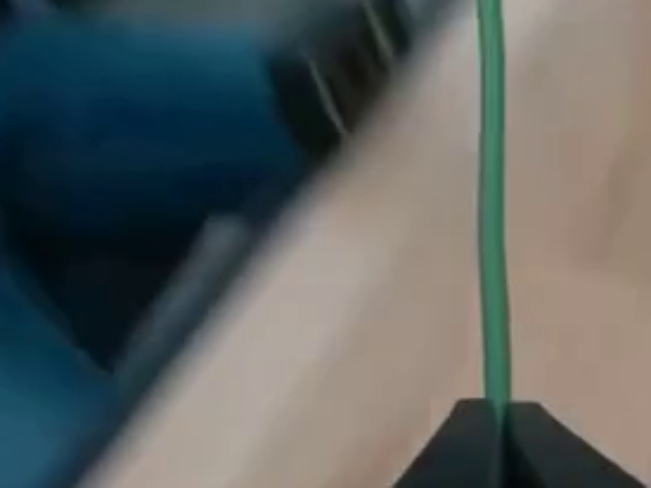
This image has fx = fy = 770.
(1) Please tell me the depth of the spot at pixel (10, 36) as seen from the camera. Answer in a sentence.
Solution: The spot at pixel (10, 36) is at a depth of 74.3 centimeters.
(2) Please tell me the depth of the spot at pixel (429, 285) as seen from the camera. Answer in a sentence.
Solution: The spot at pixel (429, 285) is at a depth of 27.2 centimeters.
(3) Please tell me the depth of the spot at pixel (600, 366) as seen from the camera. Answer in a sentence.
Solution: The spot at pixel (600, 366) is at a depth of 23.4 centimeters.
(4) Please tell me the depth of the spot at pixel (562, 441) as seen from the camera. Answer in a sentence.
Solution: The spot at pixel (562, 441) is at a depth of 8.5 centimeters.
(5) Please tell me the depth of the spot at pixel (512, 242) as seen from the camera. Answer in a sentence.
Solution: The spot at pixel (512, 242) is at a depth of 27.5 centimeters.
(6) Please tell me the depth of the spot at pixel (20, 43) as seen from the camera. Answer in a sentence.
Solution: The spot at pixel (20, 43) is at a depth of 73.4 centimeters.
